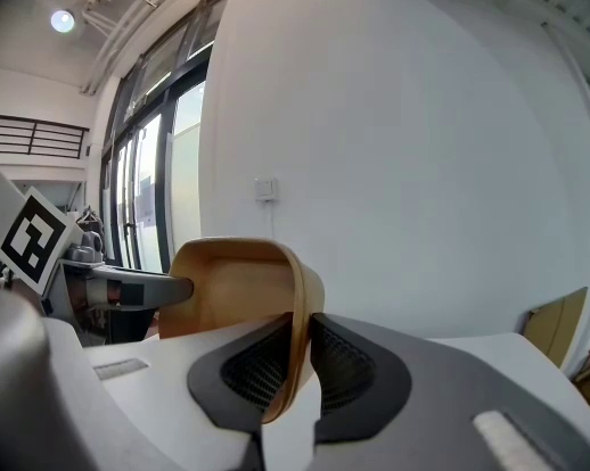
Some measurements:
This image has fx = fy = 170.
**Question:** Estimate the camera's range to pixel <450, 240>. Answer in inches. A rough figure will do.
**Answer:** It's roughly 17 in from the lens.

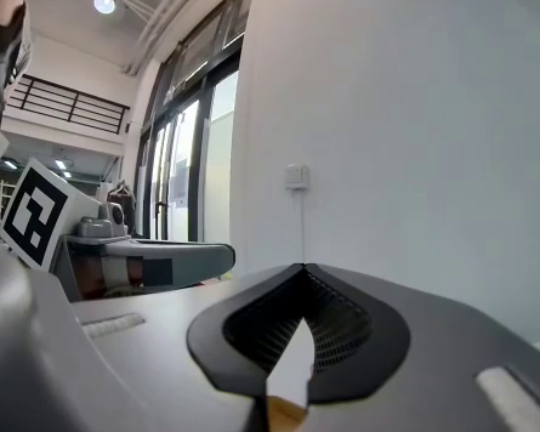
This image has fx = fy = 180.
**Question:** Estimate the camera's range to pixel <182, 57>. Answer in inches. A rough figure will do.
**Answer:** It's roughly 96 in from the lens.

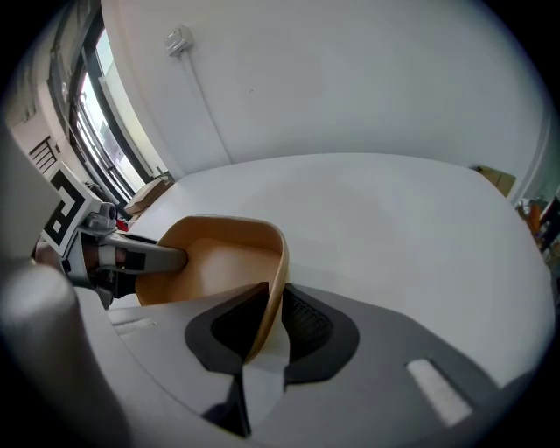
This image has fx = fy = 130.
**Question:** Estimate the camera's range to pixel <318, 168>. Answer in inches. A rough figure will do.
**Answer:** It's roughly 11 in from the lens.

